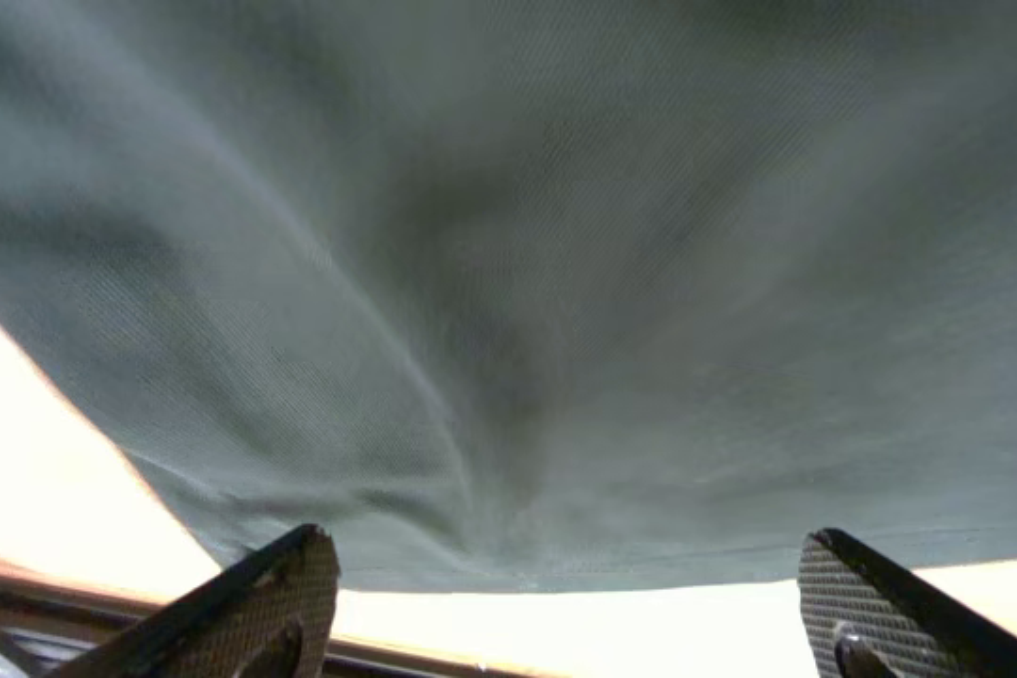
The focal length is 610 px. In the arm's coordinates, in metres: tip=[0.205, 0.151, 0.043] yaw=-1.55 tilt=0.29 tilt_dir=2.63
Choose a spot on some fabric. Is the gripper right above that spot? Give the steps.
Fabric: at (575, 292)
Where the gripper would land: (602, 354)
Offset right in the picture: about -0.007 m
Offset up in the picture: about 0.015 m
Picture right, in the arm's axes = (cos(yaw), sin(yaw)) = (cos(-1.55), sin(-1.55)) = (0.021, -1.000)
Picture up, in the arm's axes = (-sin(yaw), cos(yaw)) = (1.000, 0.021)
Move = offset right * picture right + offset up * picture up = -0.007 * (0.021, -1.000) + 0.015 * (1.000, 0.021) = (0.015, 0.007) m
Target = tip + move = (0.205, 0.151) + (0.015, 0.007) = (0.220, 0.158) m
Length of the move = sqrt(0.015^2 + 0.007^2) = 0.017 m
Lined up (within 0.02 m)? 0.017 < 0.02, so yes
